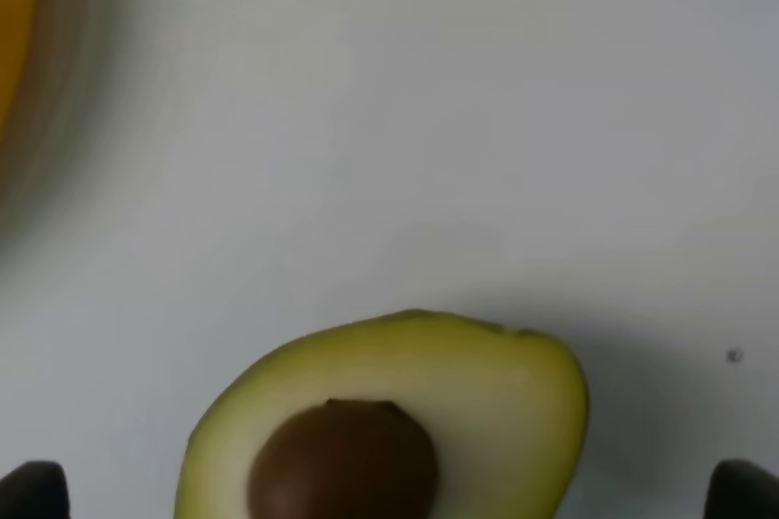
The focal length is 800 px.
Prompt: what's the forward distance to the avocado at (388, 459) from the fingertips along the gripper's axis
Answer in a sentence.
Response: The forward distance from the fingertips along the gripper's pointing direction to the avocado at (388, 459) is 0.023 metres.

